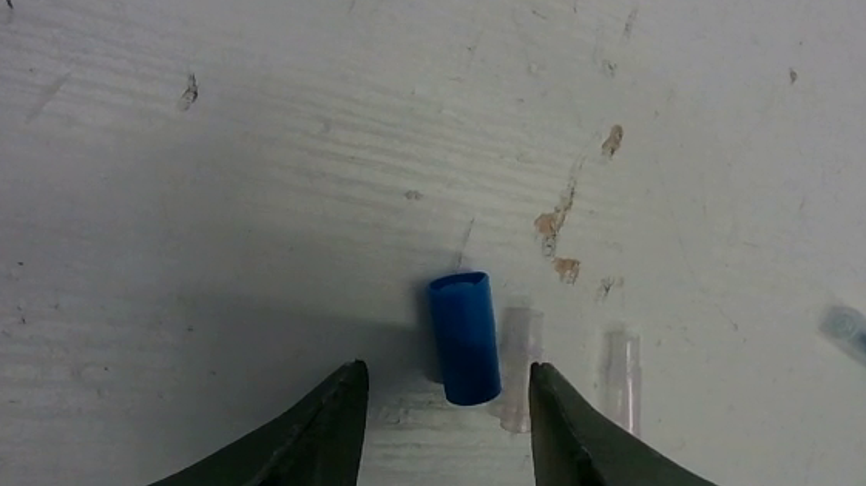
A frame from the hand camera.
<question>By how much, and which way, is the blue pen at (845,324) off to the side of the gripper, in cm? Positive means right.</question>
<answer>14.0</answer>
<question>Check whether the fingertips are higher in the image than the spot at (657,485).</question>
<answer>yes</answer>
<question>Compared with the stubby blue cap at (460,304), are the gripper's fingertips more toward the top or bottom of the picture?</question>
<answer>bottom</answer>
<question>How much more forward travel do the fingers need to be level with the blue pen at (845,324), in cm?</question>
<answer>5.2</answer>
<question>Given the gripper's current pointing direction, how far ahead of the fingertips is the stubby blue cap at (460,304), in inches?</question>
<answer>0.5</answer>
